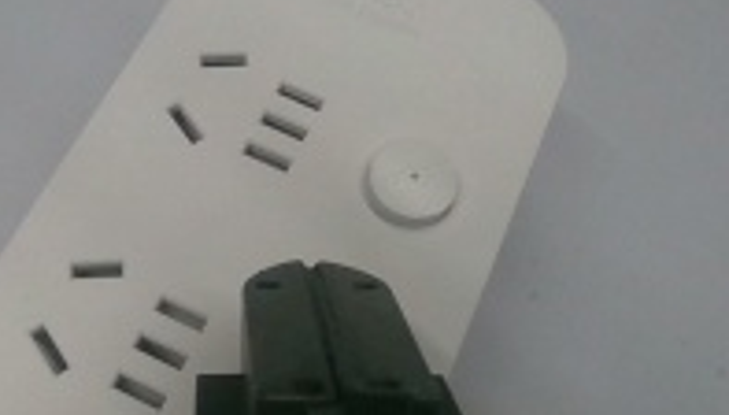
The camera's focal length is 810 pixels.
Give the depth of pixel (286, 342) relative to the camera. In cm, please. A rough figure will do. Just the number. 8
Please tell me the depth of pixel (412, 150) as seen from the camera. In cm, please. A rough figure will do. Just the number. 13
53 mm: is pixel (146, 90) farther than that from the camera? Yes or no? Yes
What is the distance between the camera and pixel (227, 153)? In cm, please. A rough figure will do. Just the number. 13
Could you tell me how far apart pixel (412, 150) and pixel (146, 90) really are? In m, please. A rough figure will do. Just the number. 0.04
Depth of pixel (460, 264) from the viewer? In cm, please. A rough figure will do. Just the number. 13
